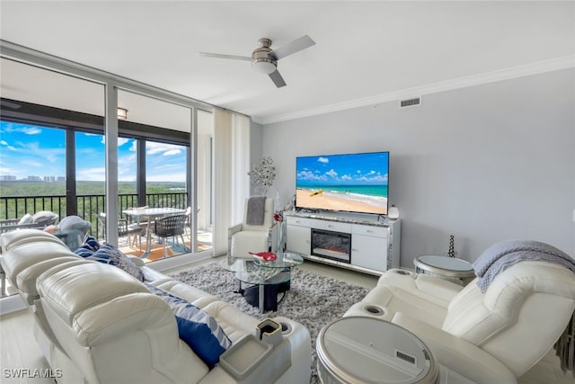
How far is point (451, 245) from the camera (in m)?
2.99
